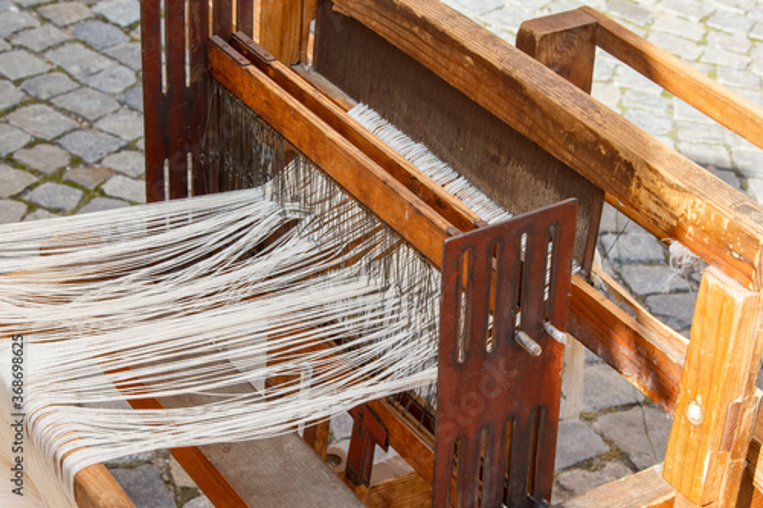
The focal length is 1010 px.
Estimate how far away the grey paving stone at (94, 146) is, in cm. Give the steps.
Edge pixels: (57, 141), (124, 144)
Real size ≈ 29.0 cm
Size in the image = √((124 − 57)² + (144 − 141)²) = 67 px
Distance = focal length × real size ÷ size in the image = 1010 × 29.0 ÷ 67 = 437.2 cm
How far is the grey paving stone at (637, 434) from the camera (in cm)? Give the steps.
Edge pixels: (594, 425), (670, 425)
Real size ≈ 25.5 cm
Size in the image = 670 − 594 = 76 px
Distance = focal length × real size ÷ size in the image = 1010 × 25.5 ÷ 76 = 338.9 cm
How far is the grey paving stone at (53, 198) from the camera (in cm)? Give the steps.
Edge pixels: (32, 190), (77, 205)
Real size ≈ 19.5 cm
Size in the image = √((77 − 32)² + (205 − 190)²) = 47 px
Distance = focal length × real size ÷ size in the image = 1010 × 19.5 ÷ 47 = 419.0 cm
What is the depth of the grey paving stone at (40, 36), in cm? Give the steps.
Edge pixels: (16, 45), (63, 32)
Real size ≈ 24.4 cm
Size in the image = √((63 − 16)² + (45 − 32)²) = 49 px
Distance = focal length × real size ÷ size in the image = 1010 × 24.4 ÷ 49 = 502.9 cm
